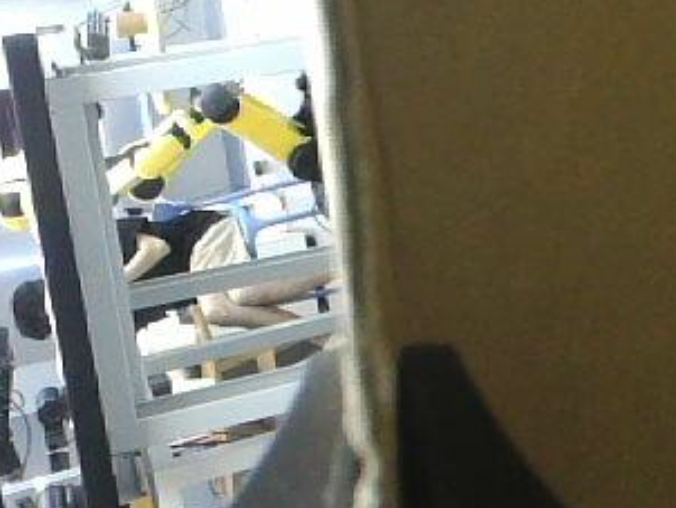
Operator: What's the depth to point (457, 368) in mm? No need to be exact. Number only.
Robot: 112
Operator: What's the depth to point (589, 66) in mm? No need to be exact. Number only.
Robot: 169
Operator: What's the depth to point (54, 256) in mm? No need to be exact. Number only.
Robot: 1517
